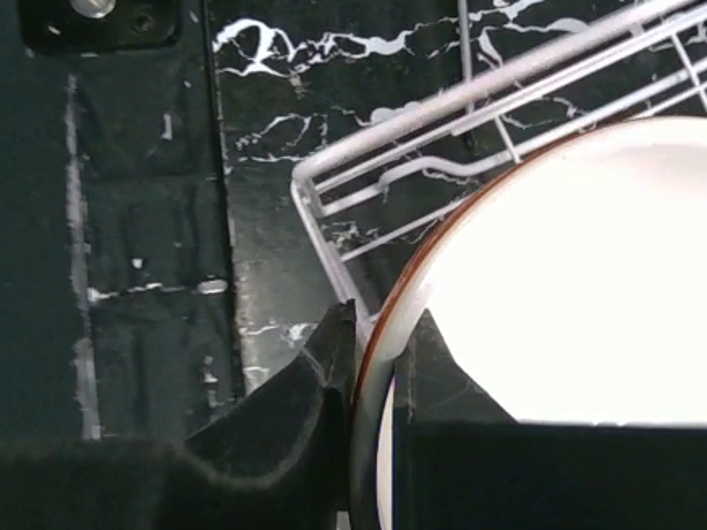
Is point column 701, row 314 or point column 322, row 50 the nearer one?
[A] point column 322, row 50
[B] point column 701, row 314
[B] point column 701, row 314

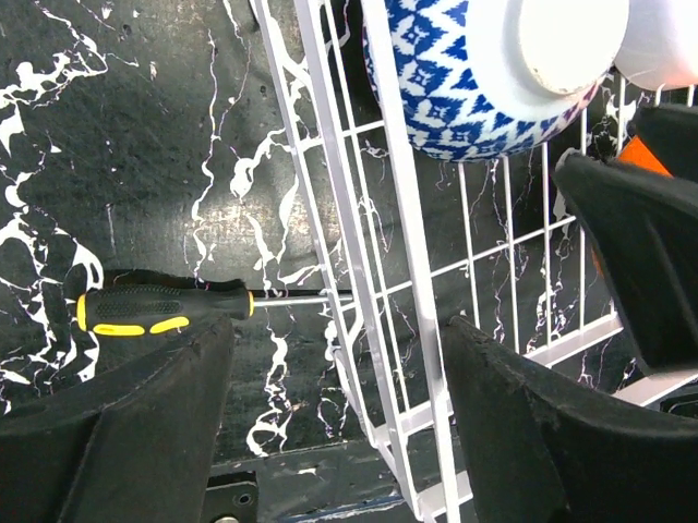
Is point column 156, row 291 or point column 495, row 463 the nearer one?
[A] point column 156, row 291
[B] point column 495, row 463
[B] point column 495, row 463

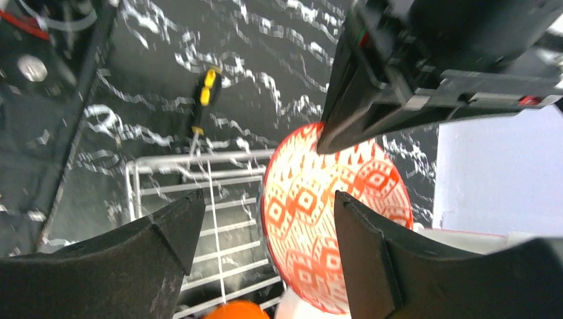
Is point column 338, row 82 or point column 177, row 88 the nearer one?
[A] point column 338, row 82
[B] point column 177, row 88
[A] point column 338, row 82

